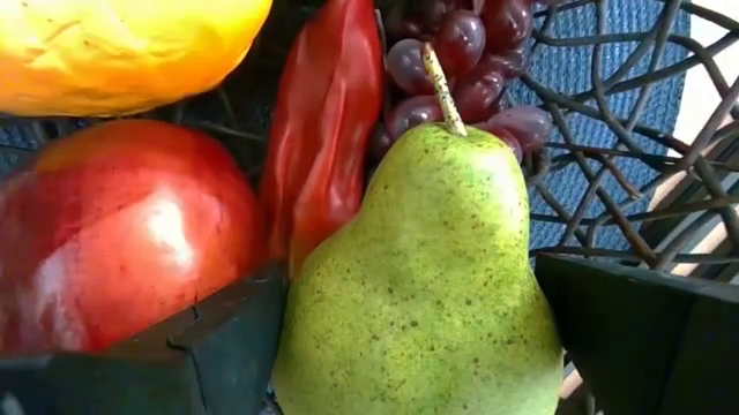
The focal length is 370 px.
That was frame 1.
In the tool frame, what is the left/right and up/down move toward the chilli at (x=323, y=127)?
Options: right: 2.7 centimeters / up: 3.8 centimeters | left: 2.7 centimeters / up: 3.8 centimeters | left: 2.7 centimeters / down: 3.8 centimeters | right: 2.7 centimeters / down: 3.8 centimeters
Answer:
left: 2.7 centimeters / up: 3.8 centimeters
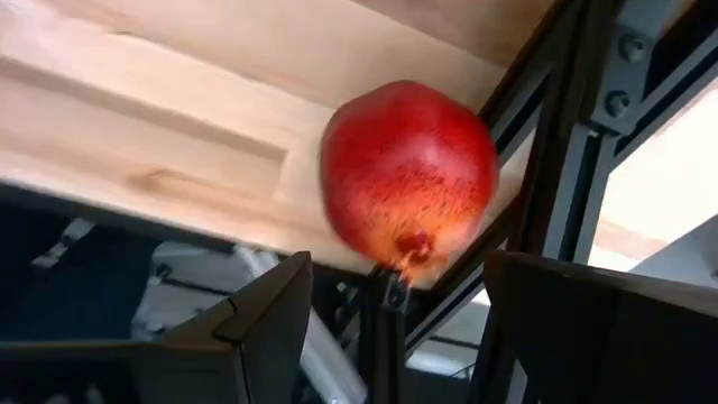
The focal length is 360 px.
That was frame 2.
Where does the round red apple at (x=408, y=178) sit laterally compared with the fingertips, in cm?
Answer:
right: 0.5 centimeters
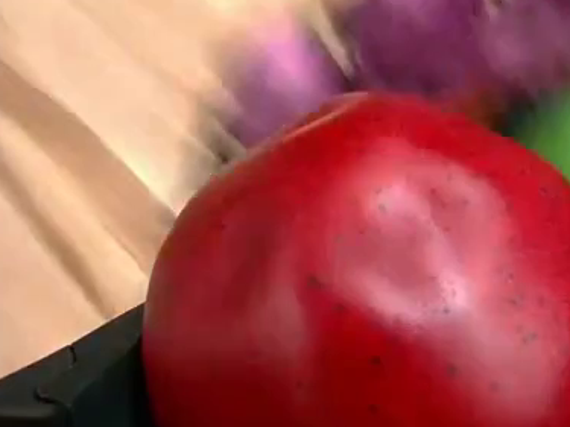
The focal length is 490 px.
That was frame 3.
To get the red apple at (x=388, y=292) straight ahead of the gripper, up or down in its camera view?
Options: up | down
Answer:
up
